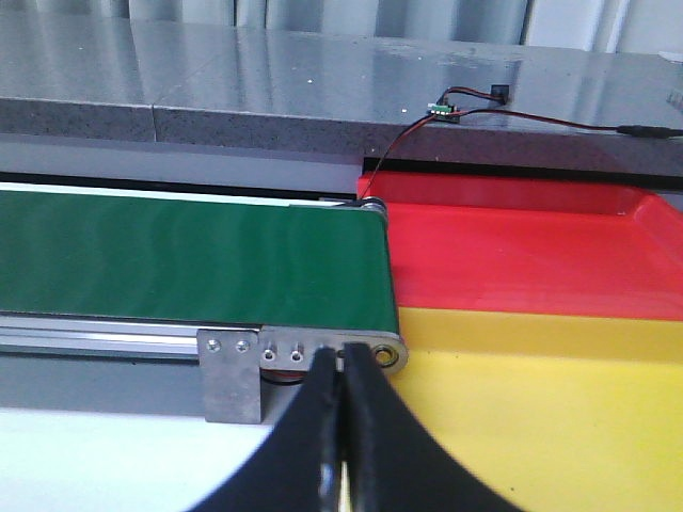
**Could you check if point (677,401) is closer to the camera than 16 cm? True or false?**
false

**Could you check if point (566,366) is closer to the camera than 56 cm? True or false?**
true

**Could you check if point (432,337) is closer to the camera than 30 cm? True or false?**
false

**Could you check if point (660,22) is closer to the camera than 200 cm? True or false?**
true

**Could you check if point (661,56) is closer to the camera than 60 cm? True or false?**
false

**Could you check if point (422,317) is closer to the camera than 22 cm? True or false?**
false

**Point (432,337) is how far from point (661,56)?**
100.4 cm

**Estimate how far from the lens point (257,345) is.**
28.7 cm

